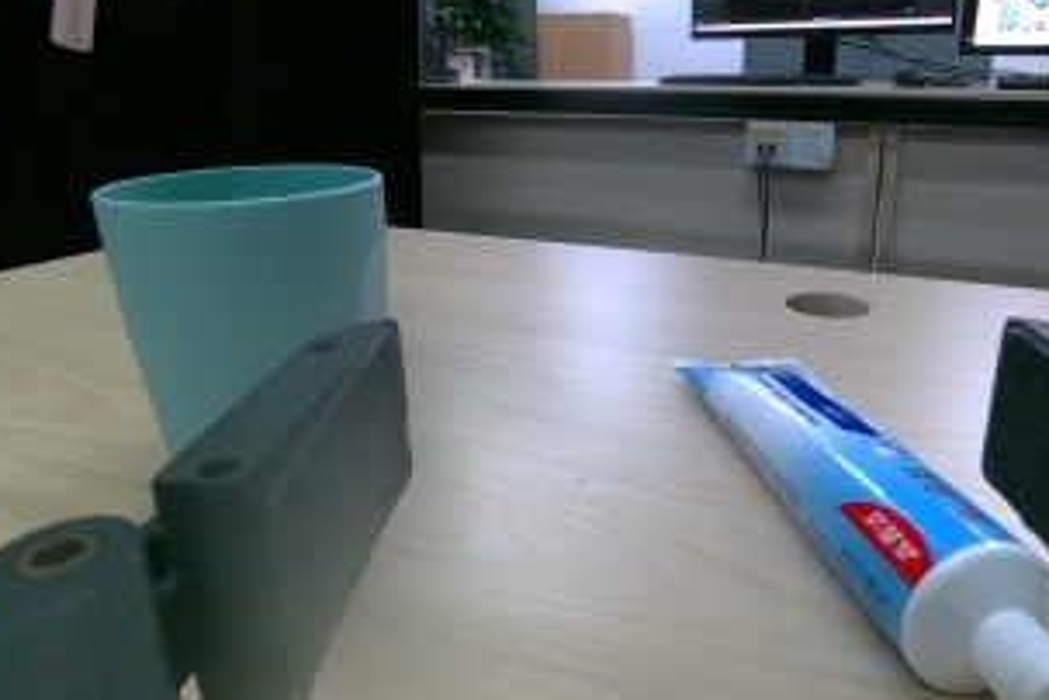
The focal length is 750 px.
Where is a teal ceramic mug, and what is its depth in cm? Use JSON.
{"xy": [244, 247], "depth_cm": 21.1}
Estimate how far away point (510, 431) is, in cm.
29.3
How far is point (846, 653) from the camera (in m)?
0.180
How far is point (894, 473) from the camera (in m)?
0.197
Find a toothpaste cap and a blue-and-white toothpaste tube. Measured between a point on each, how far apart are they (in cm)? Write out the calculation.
Toothpaste cap: at (1033, 670), depth ~ 14.1 cm
Blue-and-white toothpaste tube: at (957, 590), depth ~ 15.7 cm
Difference in the image plane ~ 1.2 cm
Depth difference = 15.7 - 14.1 = 1.6 cm
Straight-line distance = sqrt(difference in the image plane**2 + depth difference**2) = sqrt(1.2**2 + 1.6**2) = 2.0 cm
